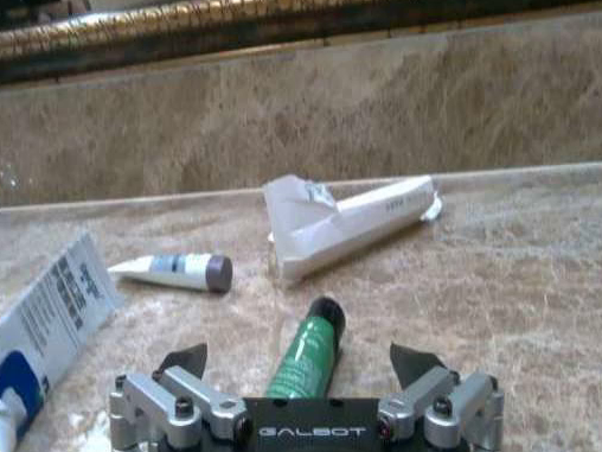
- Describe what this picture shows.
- A robot gripper is positioned over a brown marble-patterned counter holding a couple of small tubes, a white wrapper or packet, and a blue and white package.
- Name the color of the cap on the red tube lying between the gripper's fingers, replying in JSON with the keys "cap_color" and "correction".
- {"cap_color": "black", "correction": "The tube is green, not red."}
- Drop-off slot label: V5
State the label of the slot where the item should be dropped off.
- The item should go to slot V5.
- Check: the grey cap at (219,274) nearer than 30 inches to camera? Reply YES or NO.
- YES
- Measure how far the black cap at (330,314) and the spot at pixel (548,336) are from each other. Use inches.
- ~5.2 inches
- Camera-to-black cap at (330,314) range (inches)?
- ~9.2 inches
